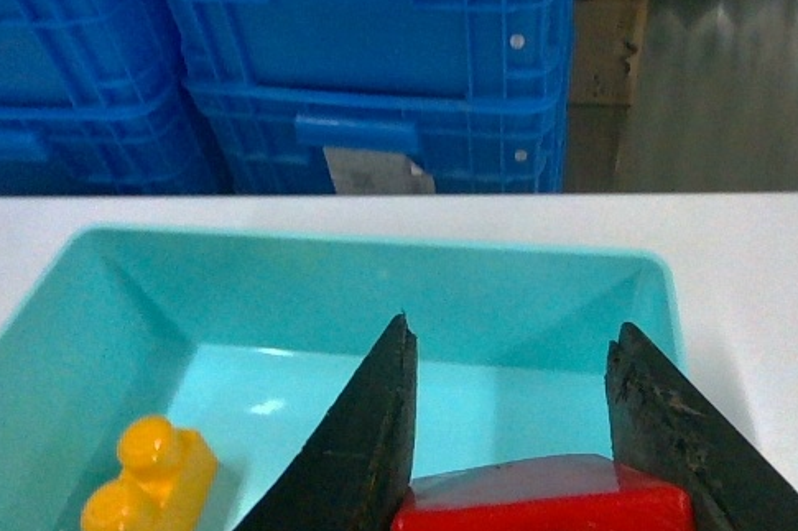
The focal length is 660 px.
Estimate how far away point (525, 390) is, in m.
0.380
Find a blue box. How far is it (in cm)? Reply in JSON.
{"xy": [234, 334], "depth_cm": 40.7}
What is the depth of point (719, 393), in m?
0.378
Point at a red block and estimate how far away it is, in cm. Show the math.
Pixel: (570, 512)
Endpoints: (399, 512), (691, 512)
Size in pixels = 691 - 399 = 292 px
Real size: about 3.2 cm
Distance = focal length * real size / size in pixels = 660 * 3.2 / 292 = 7.2 cm
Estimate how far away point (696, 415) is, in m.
0.077
